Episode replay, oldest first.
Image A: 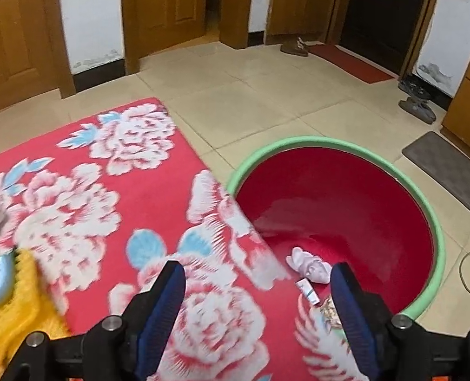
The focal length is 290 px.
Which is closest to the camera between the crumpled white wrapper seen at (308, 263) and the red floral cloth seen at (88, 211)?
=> red floral cloth
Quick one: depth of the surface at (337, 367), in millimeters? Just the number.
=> 161
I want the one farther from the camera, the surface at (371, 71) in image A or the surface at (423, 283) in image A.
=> surface at (371, 71) in image A
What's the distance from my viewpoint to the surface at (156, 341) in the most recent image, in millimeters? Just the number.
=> 81
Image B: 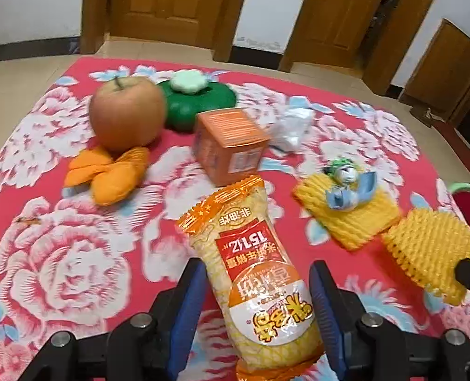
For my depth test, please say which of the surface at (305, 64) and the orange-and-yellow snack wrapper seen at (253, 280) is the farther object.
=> surface at (305, 64)
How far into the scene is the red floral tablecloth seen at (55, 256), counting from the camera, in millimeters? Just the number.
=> 164
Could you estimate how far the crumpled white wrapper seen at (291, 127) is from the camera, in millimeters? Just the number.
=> 283
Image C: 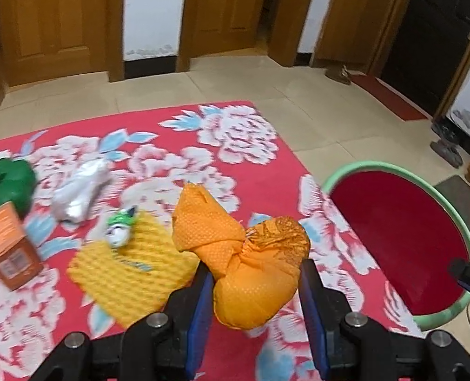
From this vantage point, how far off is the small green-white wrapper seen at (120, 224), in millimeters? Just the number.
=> 212
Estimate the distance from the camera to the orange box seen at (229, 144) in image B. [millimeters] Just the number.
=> 212
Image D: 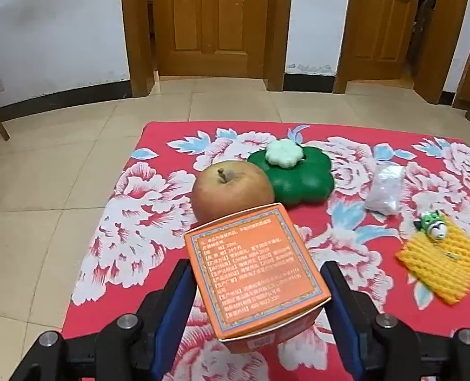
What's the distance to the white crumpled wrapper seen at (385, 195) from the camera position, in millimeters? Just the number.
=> 259
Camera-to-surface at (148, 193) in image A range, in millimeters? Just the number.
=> 266
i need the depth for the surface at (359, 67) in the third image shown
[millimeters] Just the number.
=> 2449
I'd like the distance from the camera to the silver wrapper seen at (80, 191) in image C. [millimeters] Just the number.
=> 238
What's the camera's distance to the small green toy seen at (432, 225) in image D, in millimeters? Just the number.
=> 227
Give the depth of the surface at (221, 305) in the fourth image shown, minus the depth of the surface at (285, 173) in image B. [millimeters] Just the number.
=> -177
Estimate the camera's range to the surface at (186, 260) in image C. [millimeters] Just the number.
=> 211
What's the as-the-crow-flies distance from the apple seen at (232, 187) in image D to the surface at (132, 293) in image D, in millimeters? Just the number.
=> 119
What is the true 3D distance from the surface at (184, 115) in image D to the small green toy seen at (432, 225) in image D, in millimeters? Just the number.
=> 1478
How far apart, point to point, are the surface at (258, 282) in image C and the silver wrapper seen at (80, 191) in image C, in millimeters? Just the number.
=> 205
